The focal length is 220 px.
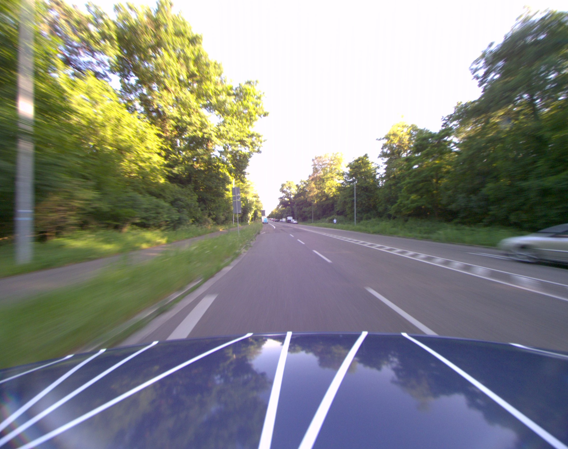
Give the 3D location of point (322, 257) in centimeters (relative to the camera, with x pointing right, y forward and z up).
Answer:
(161, 917, -135)

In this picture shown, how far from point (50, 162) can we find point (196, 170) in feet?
51.7

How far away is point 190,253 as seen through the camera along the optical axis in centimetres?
807

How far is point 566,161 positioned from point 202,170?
28201 millimetres

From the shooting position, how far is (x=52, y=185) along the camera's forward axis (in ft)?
22.4

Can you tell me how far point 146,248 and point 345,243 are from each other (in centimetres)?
1071

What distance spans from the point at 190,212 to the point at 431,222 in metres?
25.8

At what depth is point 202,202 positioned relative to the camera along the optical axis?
27.9 metres

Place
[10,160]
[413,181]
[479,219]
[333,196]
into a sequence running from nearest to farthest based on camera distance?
[10,160], [479,219], [413,181], [333,196]

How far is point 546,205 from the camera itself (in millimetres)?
13855

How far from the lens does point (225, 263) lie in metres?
8.27

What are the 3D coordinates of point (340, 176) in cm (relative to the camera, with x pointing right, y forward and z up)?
(1603, 6249, 1358)

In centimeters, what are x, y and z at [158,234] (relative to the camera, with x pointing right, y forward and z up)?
(-764, 1390, -59)

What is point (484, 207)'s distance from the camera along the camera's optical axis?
18.0 m

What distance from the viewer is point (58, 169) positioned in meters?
7.79

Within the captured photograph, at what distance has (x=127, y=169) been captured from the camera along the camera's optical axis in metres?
18.5

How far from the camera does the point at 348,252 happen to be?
33.9 feet

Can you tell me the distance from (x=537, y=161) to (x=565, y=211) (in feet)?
20.0

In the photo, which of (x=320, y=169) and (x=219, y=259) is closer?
(x=219, y=259)

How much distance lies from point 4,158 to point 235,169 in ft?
63.7

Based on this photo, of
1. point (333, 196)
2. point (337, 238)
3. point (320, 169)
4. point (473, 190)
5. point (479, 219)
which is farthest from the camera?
point (333, 196)

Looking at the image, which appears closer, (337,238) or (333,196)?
(337,238)

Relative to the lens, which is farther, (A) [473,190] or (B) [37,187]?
(A) [473,190]
